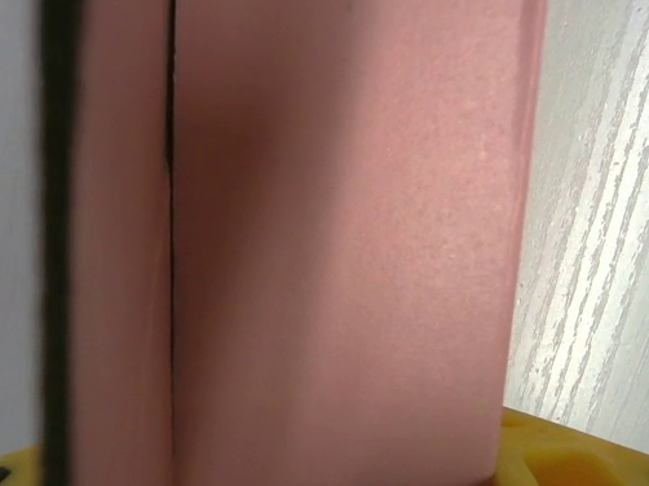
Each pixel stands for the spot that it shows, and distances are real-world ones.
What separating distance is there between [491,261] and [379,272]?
1.4 cm

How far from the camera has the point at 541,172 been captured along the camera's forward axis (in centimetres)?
14.6

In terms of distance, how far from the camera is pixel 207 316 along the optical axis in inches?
2.42

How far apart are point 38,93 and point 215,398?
0.137m

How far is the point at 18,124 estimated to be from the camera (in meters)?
0.158

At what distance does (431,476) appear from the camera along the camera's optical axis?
64mm

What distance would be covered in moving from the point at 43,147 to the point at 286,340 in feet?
0.445

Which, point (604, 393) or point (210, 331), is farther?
point (604, 393)

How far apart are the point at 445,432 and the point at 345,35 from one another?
49 millimetres

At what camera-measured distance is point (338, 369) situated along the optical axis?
6.2cm

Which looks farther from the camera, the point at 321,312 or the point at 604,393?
the point at 604,393

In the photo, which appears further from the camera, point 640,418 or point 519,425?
point 640,418

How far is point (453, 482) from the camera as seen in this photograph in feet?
0.211

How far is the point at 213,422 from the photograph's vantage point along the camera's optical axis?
6.4 cm

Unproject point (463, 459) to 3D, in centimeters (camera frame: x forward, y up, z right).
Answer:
(6.4, -2.7, 1.8)

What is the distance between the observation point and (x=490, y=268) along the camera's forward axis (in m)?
0.061

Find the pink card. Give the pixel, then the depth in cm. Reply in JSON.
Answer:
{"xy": [340, 246], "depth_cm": 6.0}

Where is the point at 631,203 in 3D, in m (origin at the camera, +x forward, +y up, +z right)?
(0.146, 0.011, 0.089)
